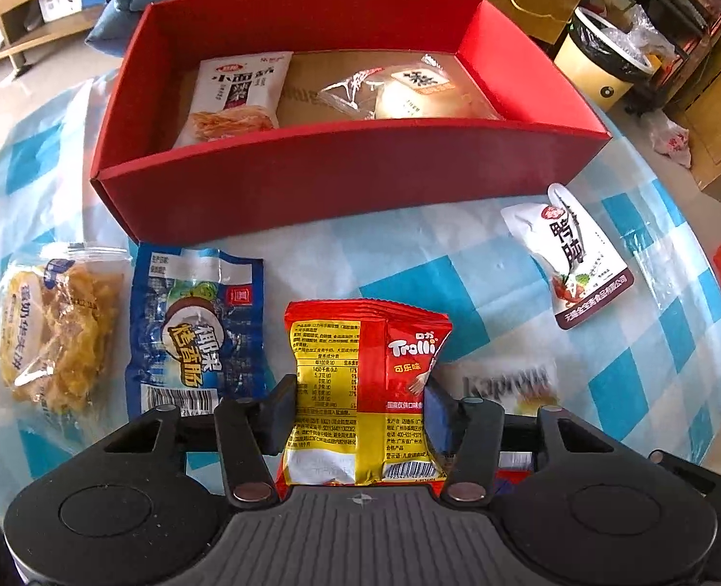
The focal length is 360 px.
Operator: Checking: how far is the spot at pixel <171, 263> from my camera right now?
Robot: 164 millimetres
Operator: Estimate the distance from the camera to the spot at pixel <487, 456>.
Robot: 70 millimetres
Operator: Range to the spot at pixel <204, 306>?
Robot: 157 millimetres
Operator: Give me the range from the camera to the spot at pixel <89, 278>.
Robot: 135 millimetres
